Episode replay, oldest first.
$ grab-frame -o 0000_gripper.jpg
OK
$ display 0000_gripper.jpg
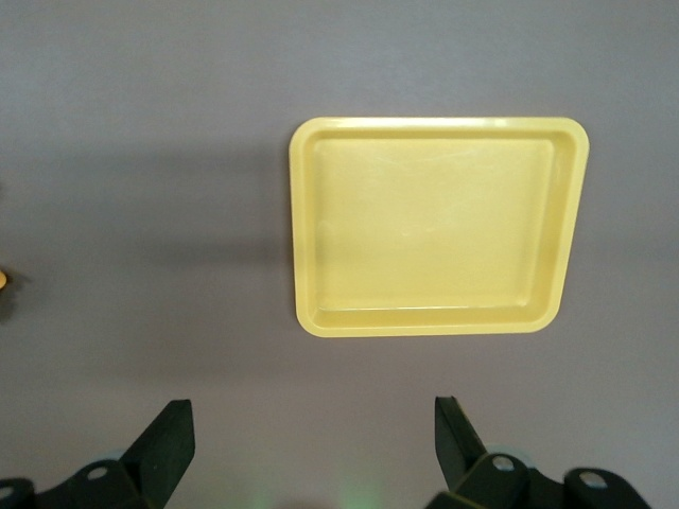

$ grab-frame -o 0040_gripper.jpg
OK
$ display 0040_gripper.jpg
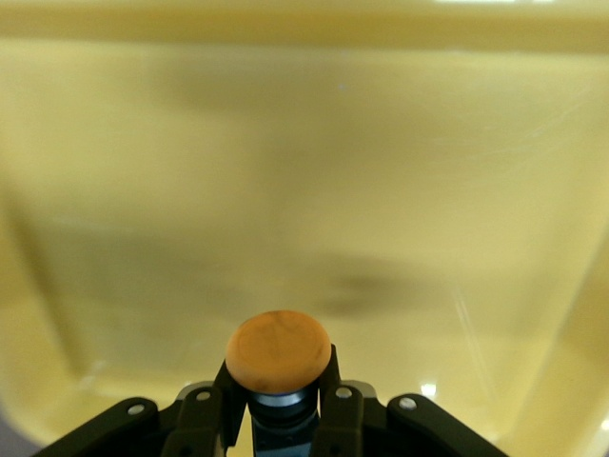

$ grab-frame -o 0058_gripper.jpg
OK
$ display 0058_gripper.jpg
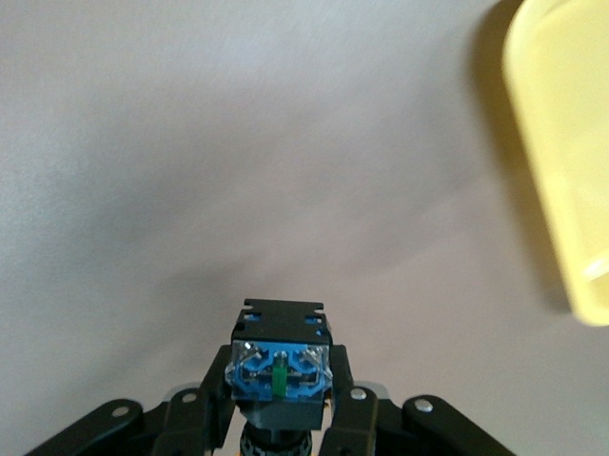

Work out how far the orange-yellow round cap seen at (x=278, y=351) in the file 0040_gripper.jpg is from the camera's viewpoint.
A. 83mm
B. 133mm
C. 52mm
B
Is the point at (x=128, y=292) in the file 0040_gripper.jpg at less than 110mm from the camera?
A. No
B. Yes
A
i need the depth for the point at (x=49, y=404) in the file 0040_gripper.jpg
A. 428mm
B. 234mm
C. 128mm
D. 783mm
B
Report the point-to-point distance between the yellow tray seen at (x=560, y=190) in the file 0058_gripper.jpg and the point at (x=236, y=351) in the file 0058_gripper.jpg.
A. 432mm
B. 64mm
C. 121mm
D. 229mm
D
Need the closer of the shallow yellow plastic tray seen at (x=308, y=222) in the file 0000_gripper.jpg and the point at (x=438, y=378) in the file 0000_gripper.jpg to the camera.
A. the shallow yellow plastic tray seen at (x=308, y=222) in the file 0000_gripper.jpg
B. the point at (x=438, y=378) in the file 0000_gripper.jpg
A
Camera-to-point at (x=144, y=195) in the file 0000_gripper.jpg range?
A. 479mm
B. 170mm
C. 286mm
A
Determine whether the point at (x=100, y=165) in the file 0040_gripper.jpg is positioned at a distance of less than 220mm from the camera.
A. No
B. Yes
B
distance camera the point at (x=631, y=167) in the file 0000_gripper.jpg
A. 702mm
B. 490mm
B
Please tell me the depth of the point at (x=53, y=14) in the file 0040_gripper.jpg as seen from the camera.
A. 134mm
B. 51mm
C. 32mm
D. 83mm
A
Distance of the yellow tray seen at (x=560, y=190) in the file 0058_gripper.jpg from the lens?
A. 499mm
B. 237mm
B
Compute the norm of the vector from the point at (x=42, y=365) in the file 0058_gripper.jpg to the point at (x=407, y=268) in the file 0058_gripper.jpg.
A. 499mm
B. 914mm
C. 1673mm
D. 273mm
D
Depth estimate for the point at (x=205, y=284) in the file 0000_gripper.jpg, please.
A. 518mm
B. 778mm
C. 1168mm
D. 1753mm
A
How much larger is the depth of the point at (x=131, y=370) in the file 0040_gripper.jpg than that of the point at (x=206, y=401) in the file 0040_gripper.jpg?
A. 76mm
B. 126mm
B
